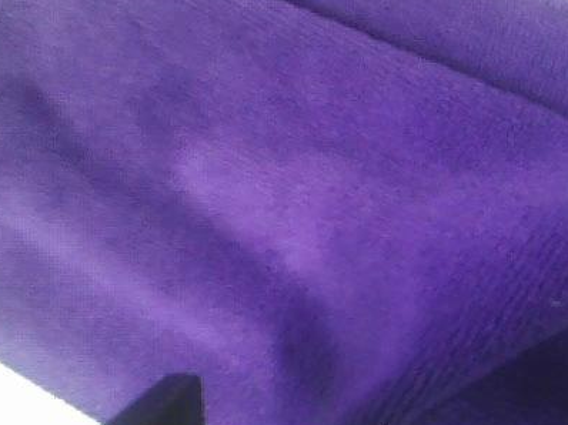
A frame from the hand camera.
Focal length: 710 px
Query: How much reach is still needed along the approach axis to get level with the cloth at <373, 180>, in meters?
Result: The forward distance from the fingertips along the tool axis to the cloth at <373, 180> is 0.03 meters.
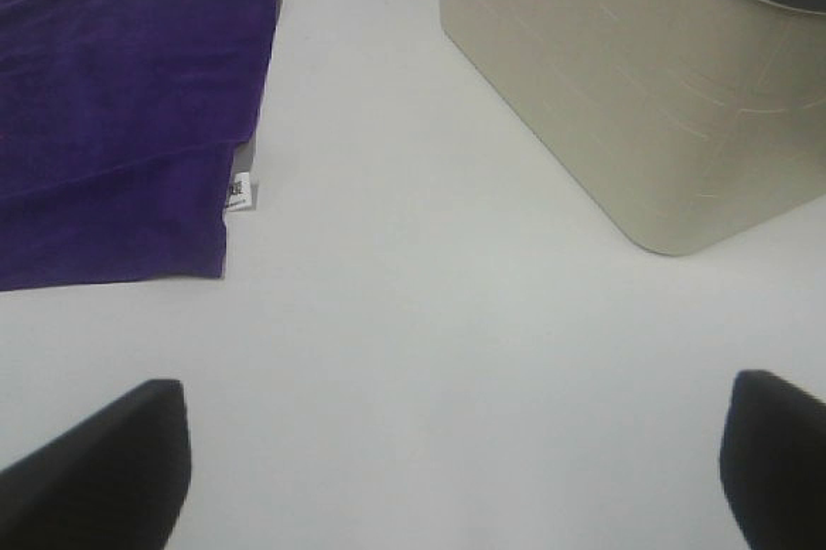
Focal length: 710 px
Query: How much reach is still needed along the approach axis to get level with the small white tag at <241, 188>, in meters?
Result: The forward distance from the fingertips along the tool axis to the small white tag at <241, 188> is 0.35 meters.
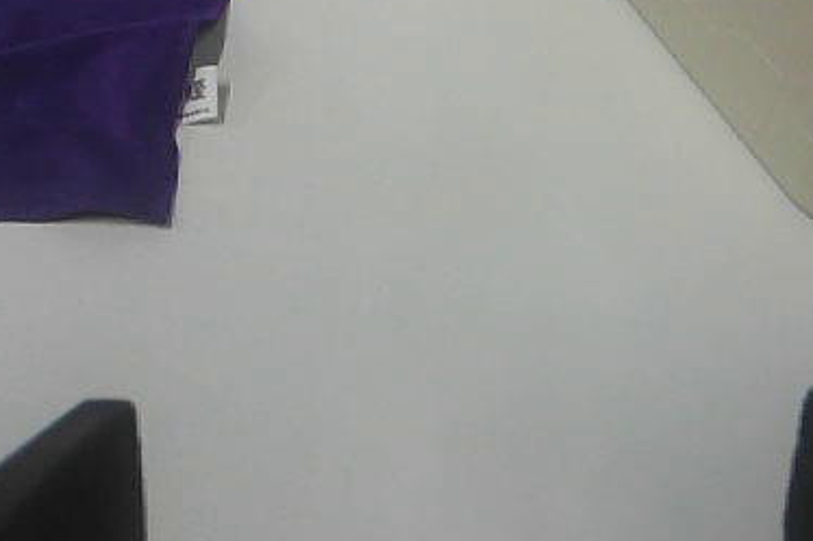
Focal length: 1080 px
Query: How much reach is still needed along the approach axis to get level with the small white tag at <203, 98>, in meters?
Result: The forward distance from the fingertips along the tool axis to the small white tag at <203, 98> is 0.35 meters.
